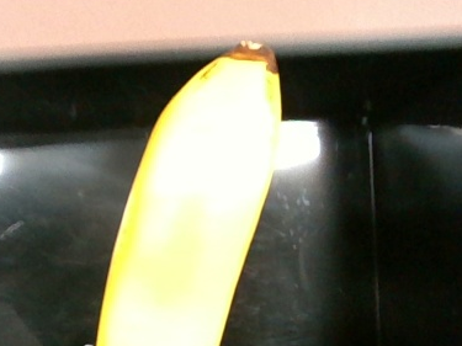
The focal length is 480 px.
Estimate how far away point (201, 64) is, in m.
0.152
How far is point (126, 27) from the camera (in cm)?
22.8
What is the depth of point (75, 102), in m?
0.189
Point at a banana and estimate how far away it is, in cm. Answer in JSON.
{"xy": [203, 174], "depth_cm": 12.1}
